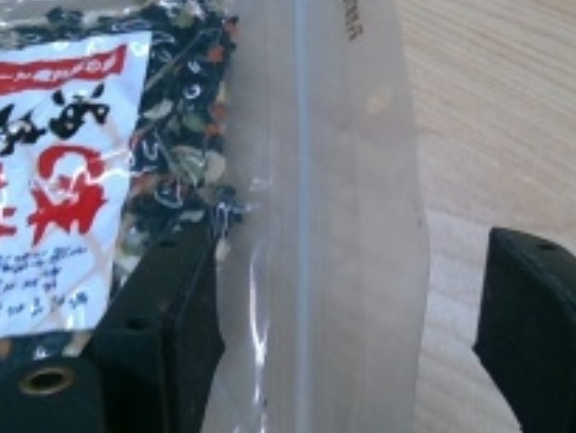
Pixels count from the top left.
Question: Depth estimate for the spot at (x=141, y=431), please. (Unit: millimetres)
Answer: About 75 mm.

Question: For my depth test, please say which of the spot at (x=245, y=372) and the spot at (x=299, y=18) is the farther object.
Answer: The spot at (x=299, y=18) is the more distant one.

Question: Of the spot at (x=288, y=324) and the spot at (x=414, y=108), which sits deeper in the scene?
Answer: Farther: the spot at (x=414, y=108)

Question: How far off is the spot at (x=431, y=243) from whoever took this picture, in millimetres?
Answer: The camera is 158 mm from the spot at (x=431, y=243).

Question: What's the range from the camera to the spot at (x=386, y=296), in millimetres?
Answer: I'd say 152 mm.

